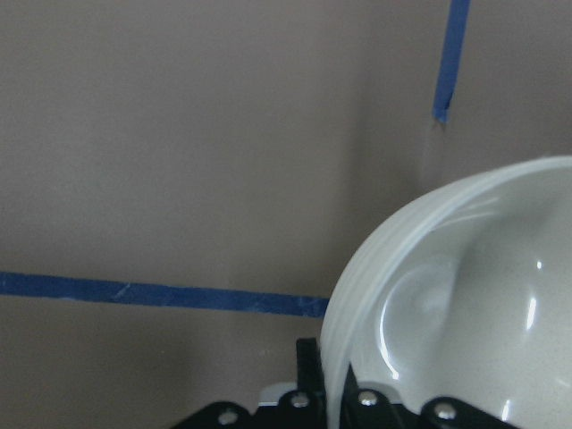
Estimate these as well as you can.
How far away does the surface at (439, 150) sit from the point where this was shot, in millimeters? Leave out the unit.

203

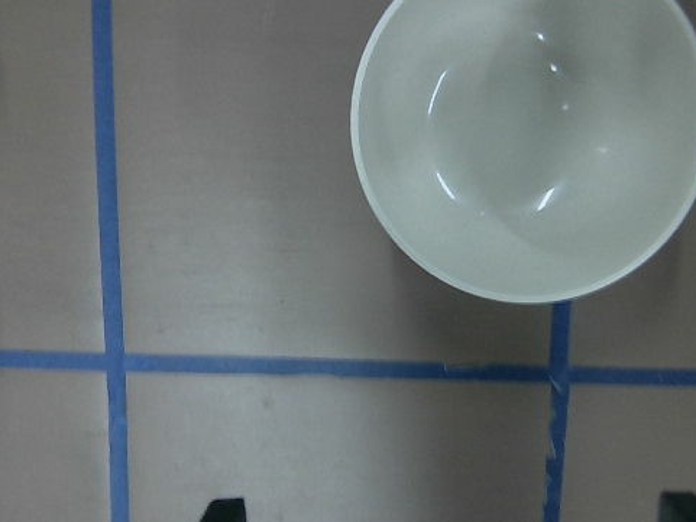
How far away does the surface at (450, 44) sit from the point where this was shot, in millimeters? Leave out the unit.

324

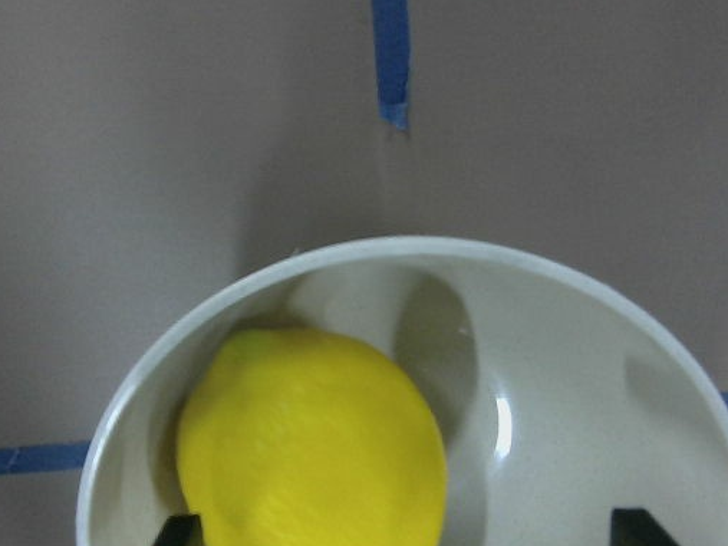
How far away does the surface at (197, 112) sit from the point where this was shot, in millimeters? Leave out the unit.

192

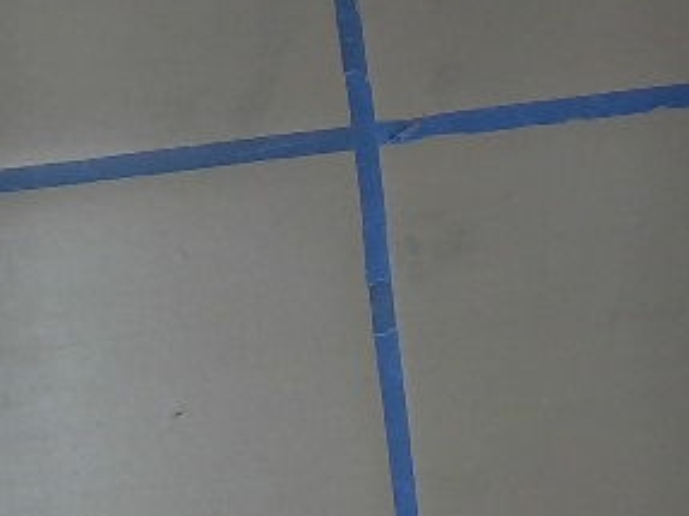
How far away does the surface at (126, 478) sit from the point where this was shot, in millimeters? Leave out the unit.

486

